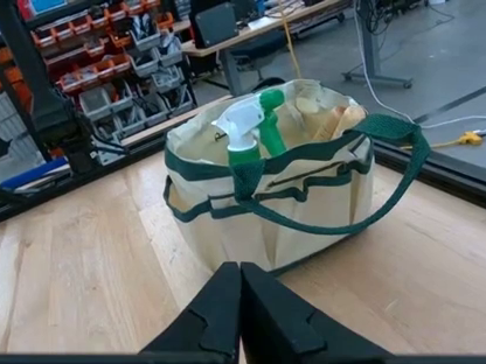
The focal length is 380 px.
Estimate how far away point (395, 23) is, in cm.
428.1
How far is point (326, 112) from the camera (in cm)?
34.1
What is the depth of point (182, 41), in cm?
233.1
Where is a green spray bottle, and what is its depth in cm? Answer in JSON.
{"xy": [248, 120], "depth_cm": 32.5}
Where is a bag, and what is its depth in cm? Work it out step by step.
Position in the image: (265, 210)
Endpoints: (178, 223), (391, 116)
Apparent size = sqrt((391 - 178)^2 + (223 - 116)^2) = 238 px
True size ≈ 18.3 cm
Depth = focal length * true size / apparent size = 380 * 18.3 / 238 = 29.2 cm
